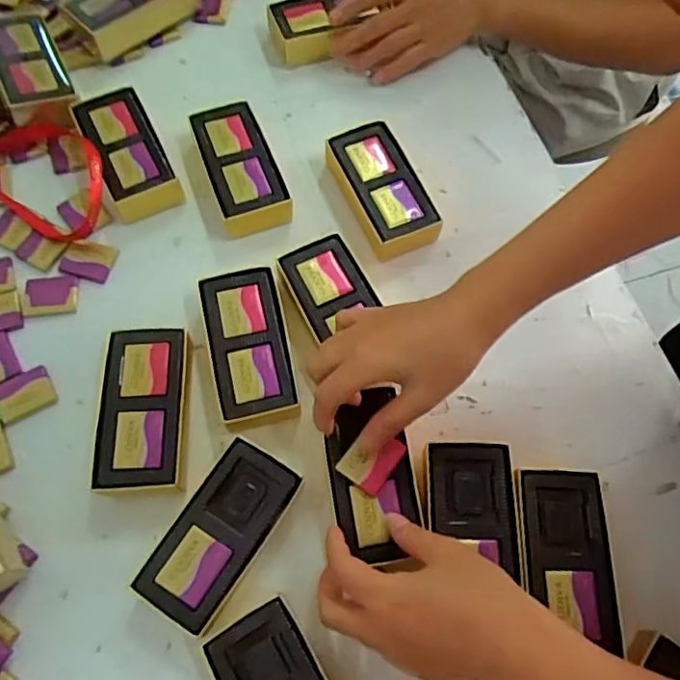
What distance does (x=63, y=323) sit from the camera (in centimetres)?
45.0

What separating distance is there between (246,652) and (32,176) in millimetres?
418

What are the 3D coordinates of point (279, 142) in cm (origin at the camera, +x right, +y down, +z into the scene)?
(-5.4, -17.8, 52.2)

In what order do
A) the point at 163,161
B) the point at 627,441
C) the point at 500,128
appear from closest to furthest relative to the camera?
1. the point at 627,441
2. the point at 163,161
3. the point at 500,128

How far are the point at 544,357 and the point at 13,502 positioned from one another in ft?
1.31

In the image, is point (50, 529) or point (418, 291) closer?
point (50, 529)

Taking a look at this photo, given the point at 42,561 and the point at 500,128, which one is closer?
the point at 42,561

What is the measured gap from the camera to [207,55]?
22.42 inches

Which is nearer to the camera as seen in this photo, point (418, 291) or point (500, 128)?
point (418, 291)

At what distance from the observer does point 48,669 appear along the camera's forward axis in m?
0.36

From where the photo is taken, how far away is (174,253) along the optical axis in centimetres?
47.9

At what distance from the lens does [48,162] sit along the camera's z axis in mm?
508

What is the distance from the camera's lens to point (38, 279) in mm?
463

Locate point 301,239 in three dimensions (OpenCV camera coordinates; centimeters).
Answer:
(-3.2, -8.5, 49.2)

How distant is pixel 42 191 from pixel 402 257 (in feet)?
1.02

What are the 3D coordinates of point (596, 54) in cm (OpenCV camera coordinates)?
(26.0, -29.0, 58.8)

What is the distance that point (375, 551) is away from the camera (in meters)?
0.37

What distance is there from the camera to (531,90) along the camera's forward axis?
0.77 metres

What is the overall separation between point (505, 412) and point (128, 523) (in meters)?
0.28

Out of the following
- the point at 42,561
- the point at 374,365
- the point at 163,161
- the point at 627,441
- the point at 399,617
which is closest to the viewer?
the point at 399,617

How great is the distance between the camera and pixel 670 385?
450 millimetres

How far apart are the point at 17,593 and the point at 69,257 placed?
249 mm

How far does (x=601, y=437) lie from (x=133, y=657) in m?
0.36
